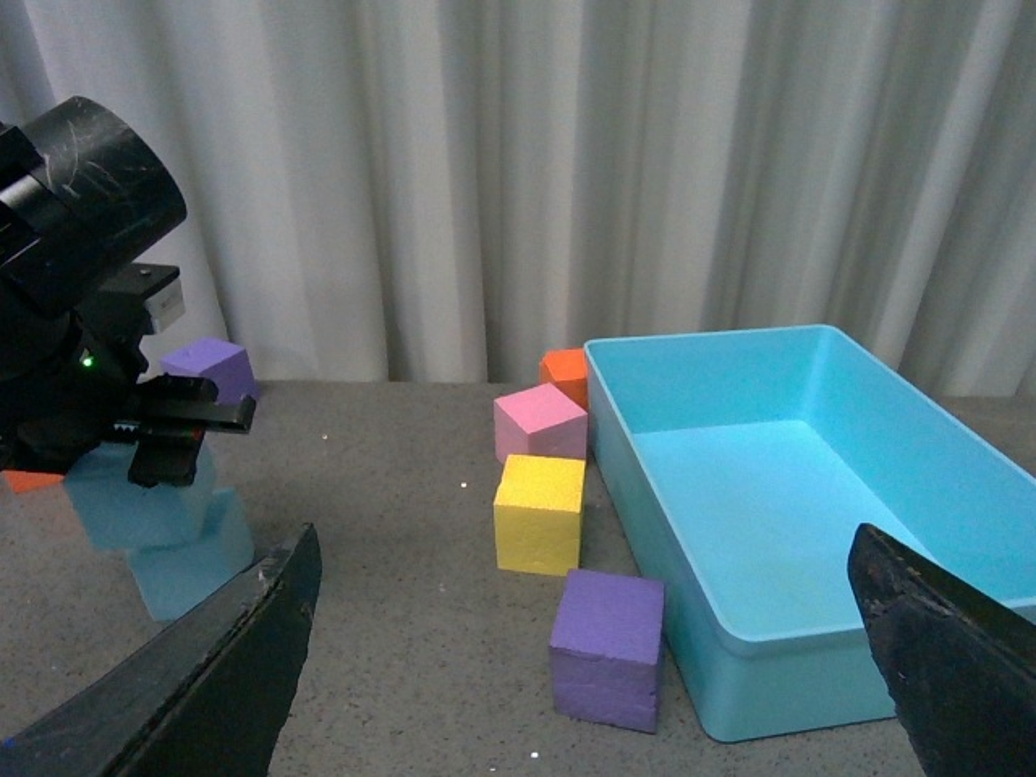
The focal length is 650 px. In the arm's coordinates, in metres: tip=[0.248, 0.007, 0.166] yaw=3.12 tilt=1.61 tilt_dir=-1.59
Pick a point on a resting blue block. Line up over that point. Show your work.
Resting blue block: pixel (178, 575)
Spot straight below the gripper: below the picture
Gap right in the picture ≈ -0.235 m
Gap up in the picture ≈ 0.231 m
Picture right, in the arm's axes = (cos(yaw), sin(yaw)) = (cos(3.12), sin(3.12)) = (-1.000, 0.022)
Picture up, in the arm's axes = (-sin(yaw), cos(yaw)) = (-0.022, -1.000)
Move = gap right * picture right + gap up * picture up = -0.235 * (-1.000, 0.022) + 0.231 * (-0.022, -1.000) = (0.230, -0.236) m
Target = tip + move = (0.248, 0.007) + (0.230, -0.236) = (0.478, -0.229) m
Length of the move = sqrt(0.230^2 + (-0.236)^2) = 0.330 m
Lined up to begin with (within 0.02 m)? 0.330 >= 0.02, so no
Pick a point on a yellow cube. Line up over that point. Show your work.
Yellow cube: pixel (538, 505)
Spot straight below the gripper: below the picture
Gap right in the picture ≈ -0.003 m
Gap up in the picture ≈ 0.266 m
Picture right, in the arm's axes = (cos(yaw), sin(yaw)) = (cos(3.12), sin(3.12)) = (-1.000, 0.022)
Picture up, in the arm's axes = (-sin(yaw), cos(yaw)) = (-0.022, -1.000)
Move = gap right * picture right + gap up * picture up = -0.003 * (-1.000, 0.022) + 0.266 * (-0.022, -1.000) = (-0.003, -0.266) m
Target = tip + move = (0.248, 0.007) + (-0.003, -0.266) = (0.245, -0.259) m
Length of the move = sqrt((-0.003)^2 + (-0.266)^2) = 0.266 m
Lined up to begin with (within 0.02 m)? 0.266 >= 0.02, so no
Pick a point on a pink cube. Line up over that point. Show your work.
Pink cube: pixel (541, 421)
Spot straight below the gripper: below the picture
Gap right in the picture ≈ 0.002 m
Gap up in the picture ≈ 0.377 m
Picture right, in the arm's axes = (cos(yaw), sin(yaw)) = (cos(3.12), sin(3.12)) = (-1.000, 0.022)
Picture up, in the arm's axes = (-sin(yaw), cos(yaw)) = (-0.022, -1.000)
Move = gap right * picture right + gap up * picture up = 0.002 * (-1.000, 0.022) + 0.377 * (-0.022, -1.000) = (-0.010, -0.377) m
Target = tip + move = (0.248, 0.007) + (-0.010, -0.377) = (0.238, -0.370) m
Length of the move = sqrt((-0.010)^2 + (-0.377)^2) = 0.377 m
Lined up to begin with (within 0.02 m)? 0.377 >= 0.02, so no
